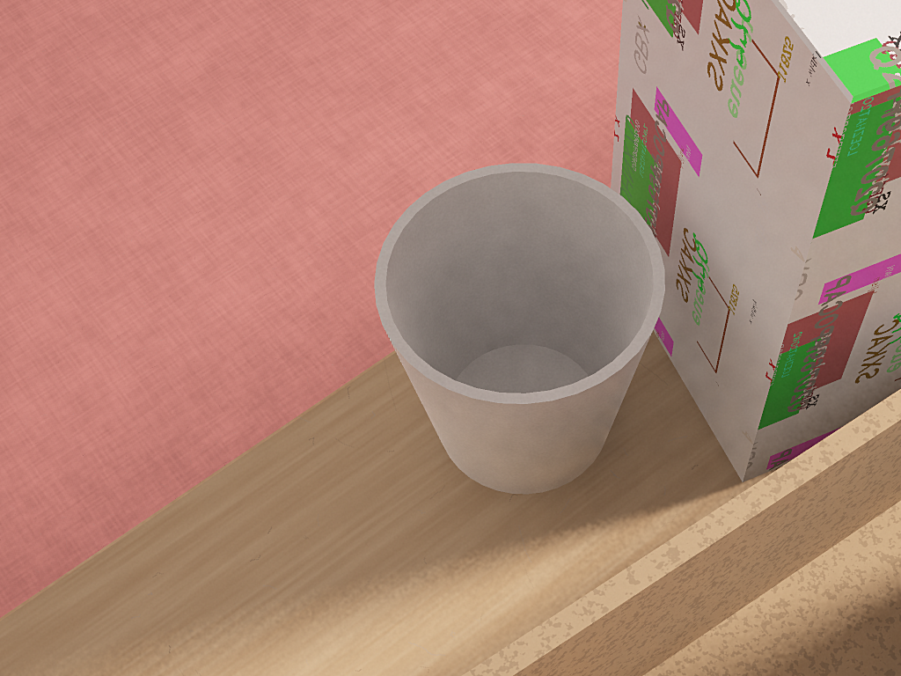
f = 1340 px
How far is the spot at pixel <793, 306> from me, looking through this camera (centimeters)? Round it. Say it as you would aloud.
Thirty-one centimetres.
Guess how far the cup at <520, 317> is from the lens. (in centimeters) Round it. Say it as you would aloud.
Forty-one centimetres.
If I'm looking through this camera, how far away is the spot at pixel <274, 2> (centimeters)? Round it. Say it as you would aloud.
One hundred eighty centimetres.
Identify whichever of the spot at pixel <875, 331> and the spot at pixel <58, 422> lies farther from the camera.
The spot at pixel <58, 422>.
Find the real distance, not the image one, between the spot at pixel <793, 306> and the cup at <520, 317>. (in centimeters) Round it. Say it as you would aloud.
Eleven centimetres.
